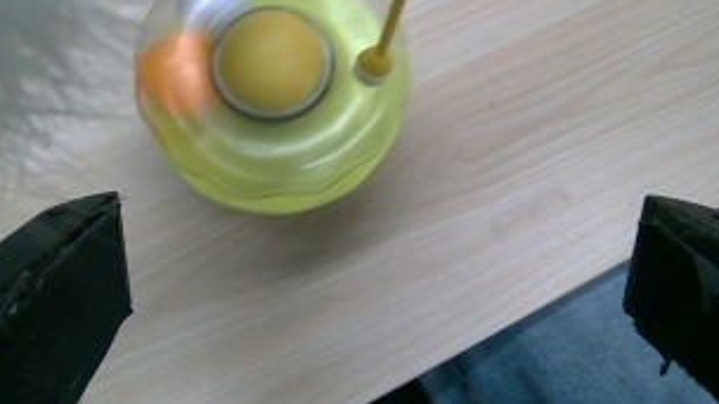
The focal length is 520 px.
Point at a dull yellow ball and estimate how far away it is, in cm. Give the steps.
Position in the image: (270, 48)
Opposite edges: (218, 63), (327, 63)
Size in pixels = 327 - 218 = 109 px
Physical size ~ 3.3 cm
Depth = focal length * physical size / size in pixels = 520 * 3.3 / 109 = 15.7 cm
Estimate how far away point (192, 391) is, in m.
0.194
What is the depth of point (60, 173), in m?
0.199
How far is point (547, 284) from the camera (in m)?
0.216
